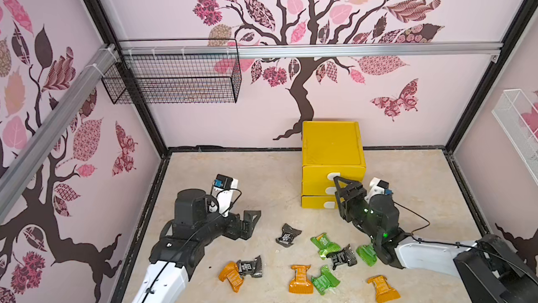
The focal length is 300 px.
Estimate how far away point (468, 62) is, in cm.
101.6
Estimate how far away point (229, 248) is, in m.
0.977
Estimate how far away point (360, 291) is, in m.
0.872
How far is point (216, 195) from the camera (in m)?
0.680
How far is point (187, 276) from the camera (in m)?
0.546
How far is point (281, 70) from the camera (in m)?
1.041
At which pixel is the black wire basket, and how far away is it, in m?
(130, 79), 0.997 m
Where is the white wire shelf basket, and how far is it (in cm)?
(536, 150), 84.4 cm
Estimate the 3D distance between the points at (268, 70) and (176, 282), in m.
0.763
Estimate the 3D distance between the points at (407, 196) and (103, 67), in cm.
103.8
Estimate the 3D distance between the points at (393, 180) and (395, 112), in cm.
26.1
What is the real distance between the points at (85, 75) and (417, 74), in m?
1.005
